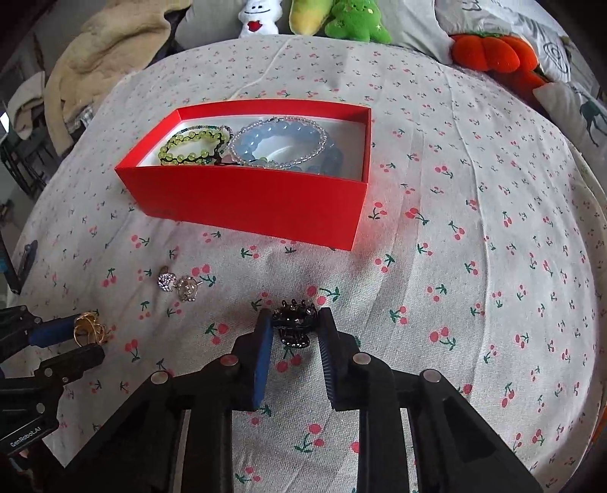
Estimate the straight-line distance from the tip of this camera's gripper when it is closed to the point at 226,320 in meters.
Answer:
0.043

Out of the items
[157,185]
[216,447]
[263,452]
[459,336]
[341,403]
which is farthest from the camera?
[157,185]

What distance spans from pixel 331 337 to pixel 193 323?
8.6cm

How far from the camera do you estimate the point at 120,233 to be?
0.545 feet

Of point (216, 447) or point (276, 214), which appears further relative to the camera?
point (276, 214)

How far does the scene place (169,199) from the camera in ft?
0.484

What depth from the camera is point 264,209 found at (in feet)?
0.438

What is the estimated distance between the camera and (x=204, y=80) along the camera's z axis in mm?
309

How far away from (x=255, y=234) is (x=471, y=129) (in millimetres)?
315

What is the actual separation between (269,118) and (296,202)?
0.094 meters

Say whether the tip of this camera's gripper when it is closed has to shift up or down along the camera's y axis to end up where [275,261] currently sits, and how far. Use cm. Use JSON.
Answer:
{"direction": "up", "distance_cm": 3.3}

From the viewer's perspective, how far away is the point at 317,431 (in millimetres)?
92

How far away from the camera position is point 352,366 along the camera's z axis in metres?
0.075

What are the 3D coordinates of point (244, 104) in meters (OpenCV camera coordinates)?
(-0.044, -0.127, 0.162)

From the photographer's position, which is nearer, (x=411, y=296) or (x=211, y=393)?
(x=211, y=393)

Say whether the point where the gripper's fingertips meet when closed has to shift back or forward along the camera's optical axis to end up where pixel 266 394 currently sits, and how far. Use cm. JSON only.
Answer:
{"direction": "back", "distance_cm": 2.2}

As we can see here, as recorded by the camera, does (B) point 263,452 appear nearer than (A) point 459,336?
Yes

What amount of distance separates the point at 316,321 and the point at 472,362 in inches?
4.10

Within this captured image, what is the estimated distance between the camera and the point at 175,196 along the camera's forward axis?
0.468 feet

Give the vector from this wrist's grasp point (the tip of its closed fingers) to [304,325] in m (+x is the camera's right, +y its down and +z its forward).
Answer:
(0.003, 0.000, -0.011)

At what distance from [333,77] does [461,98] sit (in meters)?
0.211

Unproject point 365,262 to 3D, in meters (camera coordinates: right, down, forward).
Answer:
(0.042, 0.004, 0.139)

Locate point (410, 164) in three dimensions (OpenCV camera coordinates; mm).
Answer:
(103, -83, 181)

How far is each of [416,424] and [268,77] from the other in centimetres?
42.1

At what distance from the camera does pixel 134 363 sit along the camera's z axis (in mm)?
114

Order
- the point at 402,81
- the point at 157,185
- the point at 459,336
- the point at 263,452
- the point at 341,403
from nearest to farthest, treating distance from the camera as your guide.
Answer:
the point at 341,403, the point at 263,452, the point at 459,336, the point at 157,185, the point at 402,81

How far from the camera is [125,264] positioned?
153mm
